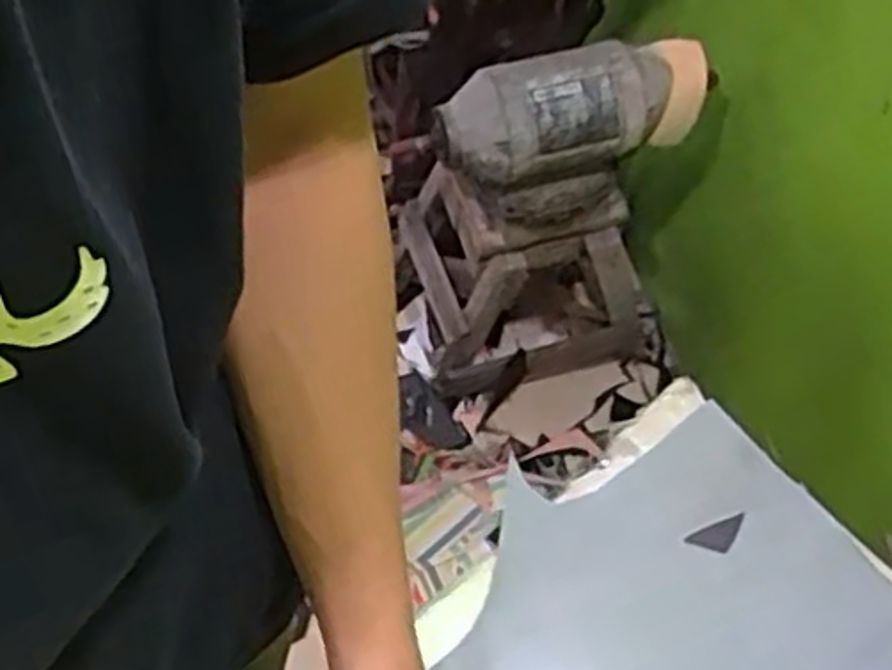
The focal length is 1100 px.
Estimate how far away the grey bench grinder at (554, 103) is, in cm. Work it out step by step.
Opposite edges: (434, 144), (710, 81)
Real size ≈ 30.2 cm
Size in pixels = √((710 − 434)² + (144 − 81)²) = 283 px
Depth = focal length × real size ÷ size in pixels = 1100 × 30.2 ÷ 283 = 117.4 cm
